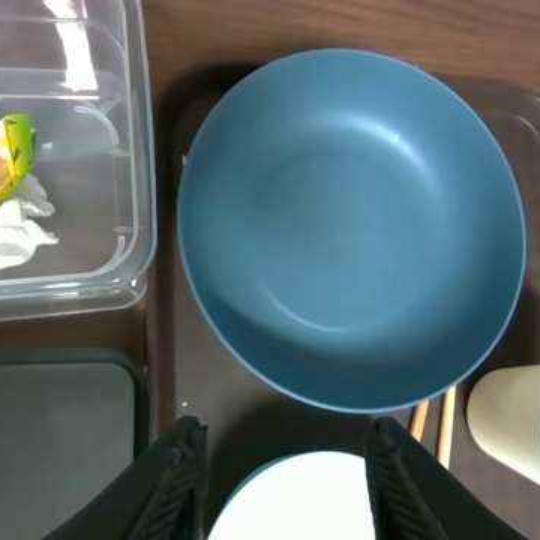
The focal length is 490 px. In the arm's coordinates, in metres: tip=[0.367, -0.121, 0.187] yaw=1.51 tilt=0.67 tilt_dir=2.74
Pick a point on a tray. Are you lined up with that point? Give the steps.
Tray: at (266, 425)
Where the gripper would land, going straight down: (195, 384)
Gap right in the picture ≈ 0.042 m
Gap up in the picture ≈ -0.025 m
Picture right, in the arm's axes = (cos(yaw), sin(yaw)) = (cos(1.51), sin(1.51)) = (0.061, 0.998)
Picture up, in the arm's axes = (-sin(yaw), cos(yaw)) = (-0.998, 0.061)
Move = gap right * picture right + gap up * picture up = 0.042 * (0.061, 0.998) + (-0.025) * (-0.998, 0.061) = (0.028, 0.040) m
New position = tip + move = (0.367, -0.121) + (0.028, 0.040) = (0.395, -0.081) m
Length of the move = sqrt(0.028^2 + 0.040^2) = 0.049 m
Lined up (within 0.02 m)? 0.049 >= 0.02, so no
